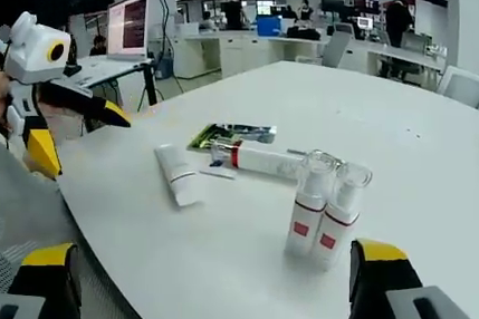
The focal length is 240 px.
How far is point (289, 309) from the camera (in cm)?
17.7
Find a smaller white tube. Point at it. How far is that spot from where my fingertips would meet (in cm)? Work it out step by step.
Where the fingertips would meet: pixel (233, 238), depth ≈ 12.8 cm
Smaller white tube: pixel (184, 180), depth ≈ 33.2 cm
Forward = object depth - fingertip depth = 33.2 - 12.8 = 20.4 cm
Right of the fingertips ≈ -5.3 cm
Down from the fingertips ≈ -0.2 cm
Distance = sqrt(forward^2 + right^2 + down^2) = sqrt(20.4^2 + (-5.3)^2 + (-0.2)^2) = 21.1 cm
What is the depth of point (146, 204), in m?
0.334
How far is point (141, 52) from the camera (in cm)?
71.9
